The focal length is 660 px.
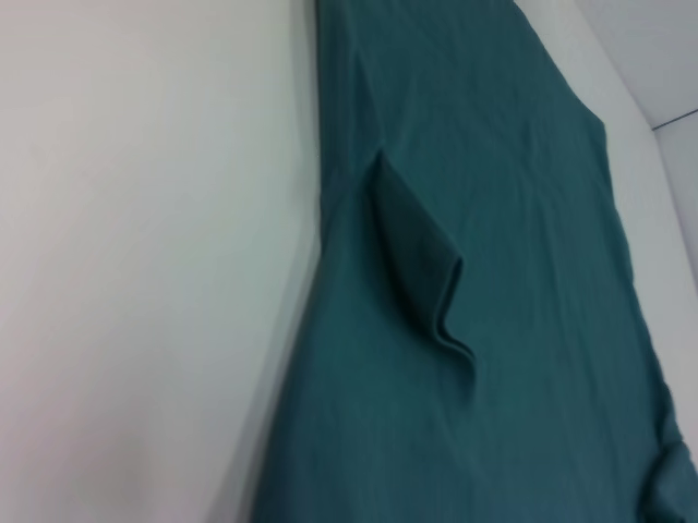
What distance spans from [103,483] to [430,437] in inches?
6.65

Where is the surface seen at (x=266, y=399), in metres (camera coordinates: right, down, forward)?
(-0.028, 0.049, 0.245)

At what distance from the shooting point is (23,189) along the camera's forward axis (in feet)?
0.644

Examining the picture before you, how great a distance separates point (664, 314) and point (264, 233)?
0.711 metres

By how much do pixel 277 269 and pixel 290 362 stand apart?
39mm

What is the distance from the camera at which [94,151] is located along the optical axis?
0.221 metres

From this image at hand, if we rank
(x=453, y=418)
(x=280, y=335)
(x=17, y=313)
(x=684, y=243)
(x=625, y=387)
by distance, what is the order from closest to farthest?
(x=17, y=313)
(x=280, y=335)
(x=453, y=418)
(x=625, y=387)
(x=684, y=243)

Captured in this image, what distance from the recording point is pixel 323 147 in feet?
1.092

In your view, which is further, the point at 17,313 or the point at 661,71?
the point at 661,71

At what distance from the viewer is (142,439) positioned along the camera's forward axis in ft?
0.653

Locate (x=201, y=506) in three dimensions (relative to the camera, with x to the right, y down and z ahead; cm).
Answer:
(-4.4, 7.5, 20.8)

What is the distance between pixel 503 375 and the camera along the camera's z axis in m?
0.409

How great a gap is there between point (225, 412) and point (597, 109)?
0.834 metres

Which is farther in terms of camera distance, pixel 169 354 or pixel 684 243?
pixel 684 243

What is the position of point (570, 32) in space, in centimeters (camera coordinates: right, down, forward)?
(32.2, -33.0, 94.4)

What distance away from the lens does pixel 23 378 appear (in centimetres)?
17.7

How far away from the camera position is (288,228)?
0.291 metres

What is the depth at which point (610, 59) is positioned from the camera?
1.127m

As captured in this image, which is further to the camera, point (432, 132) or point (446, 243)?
point (432, 132)

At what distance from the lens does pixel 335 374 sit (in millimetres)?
272

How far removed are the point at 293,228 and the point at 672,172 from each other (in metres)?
1.105

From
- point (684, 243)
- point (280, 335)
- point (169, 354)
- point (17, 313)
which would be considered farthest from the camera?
point (684, 243)

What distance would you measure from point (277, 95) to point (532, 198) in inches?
12.43
